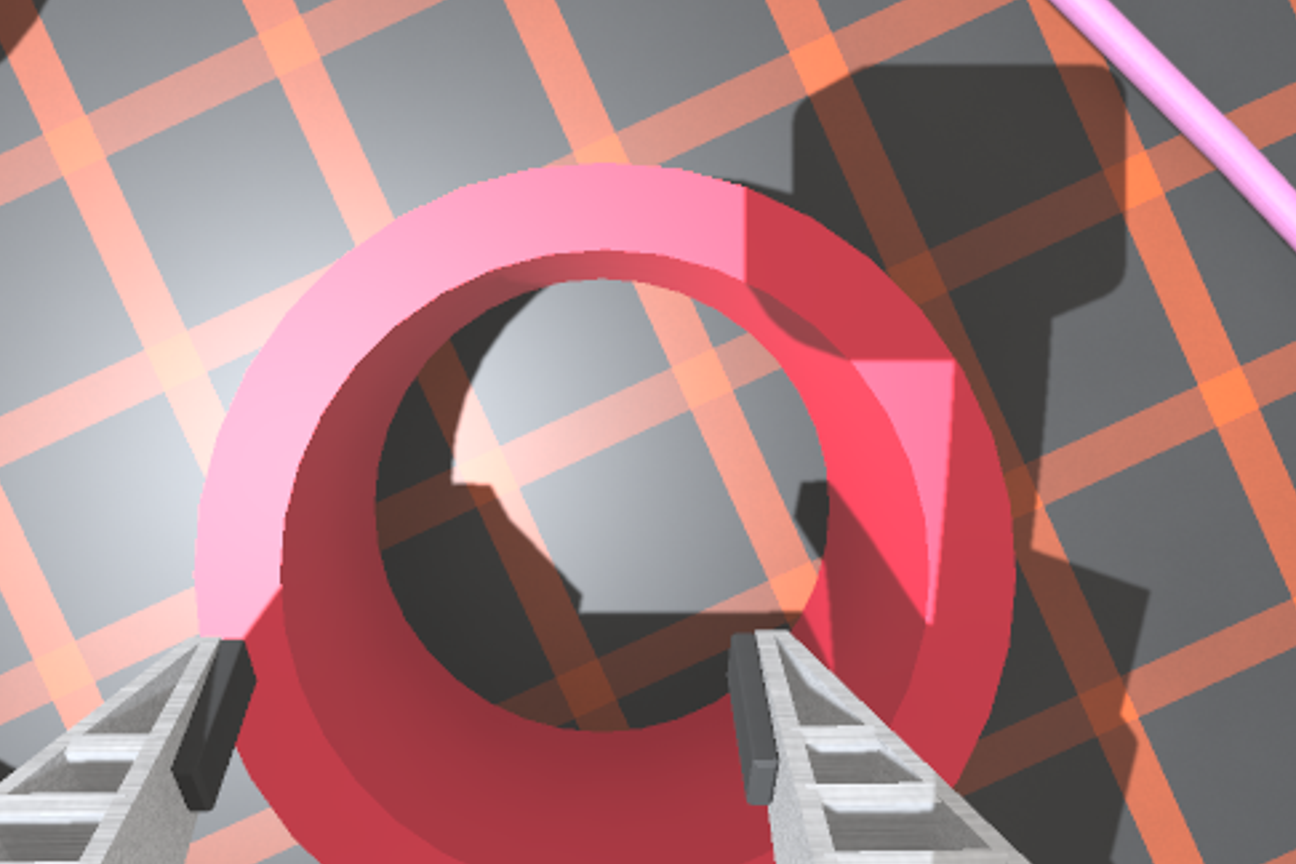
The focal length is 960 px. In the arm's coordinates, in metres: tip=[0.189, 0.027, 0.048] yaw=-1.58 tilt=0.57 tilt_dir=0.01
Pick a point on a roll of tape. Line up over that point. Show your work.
Roll of tape: at (494, 782)
Going straight down, the gripper lands at: (531, 536)
Gap right in the picture ≈ -0.004 m
Gap up in the picture ≈ -0.030 m
Picture right, in the arm's axes = (cos(yaw), sin(yaw)) = (cos(-1.58), sin(-1.58)) = (-0.009, -1.000)
Picture up, in the arm's axes = (-sin(yaw), cos(yaw)) = (1.000, -0.009)
Move = gap right × picture right + gap up × picture up = -0.004 × (-0.009, -1.000) + (-0.030) × (1.000, -0.009) = (-0.030, 0.004) m
Goal = tip + move = (0.189, 0.027) + (-0.030, 0.004) = (0.159, 0.031) m
Length of the move = √((-0.030)² + 0.004²) = 0.030 m
Already lined up (within 0.02 m)? 0.030 ≥ 0.02, so no
